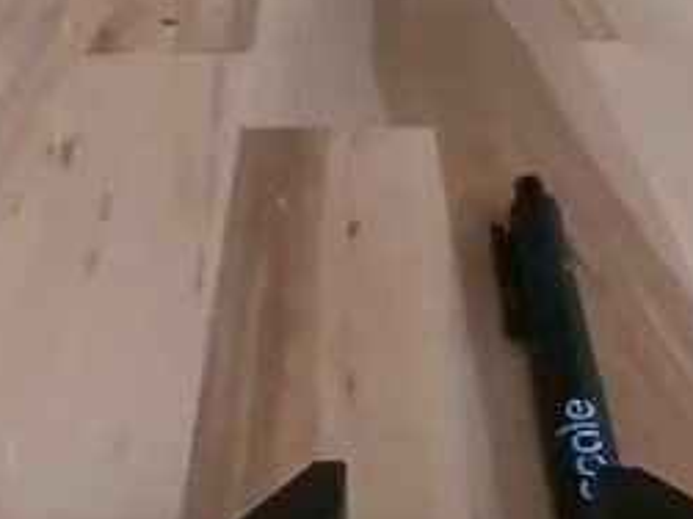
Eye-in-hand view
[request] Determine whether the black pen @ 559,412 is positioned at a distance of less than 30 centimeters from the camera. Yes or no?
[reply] yes
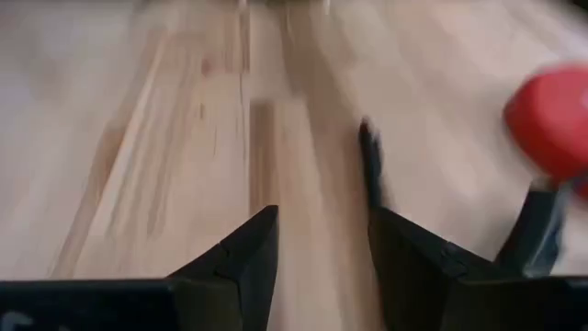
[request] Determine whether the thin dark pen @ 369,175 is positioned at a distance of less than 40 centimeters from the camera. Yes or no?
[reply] yes
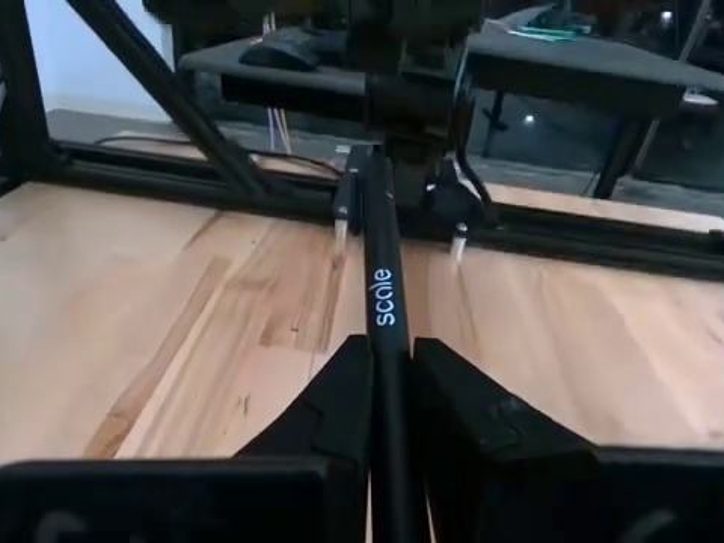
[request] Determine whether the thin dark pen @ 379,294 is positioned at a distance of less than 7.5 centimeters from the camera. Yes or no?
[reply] no
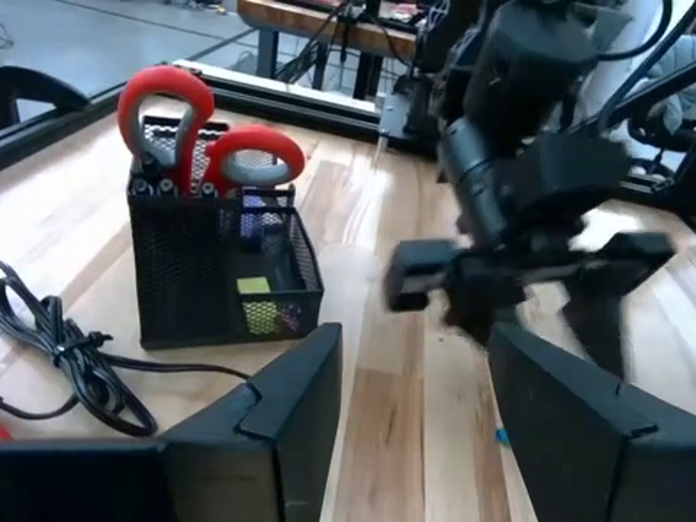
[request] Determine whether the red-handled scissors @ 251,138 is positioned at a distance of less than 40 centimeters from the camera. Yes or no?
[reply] yes
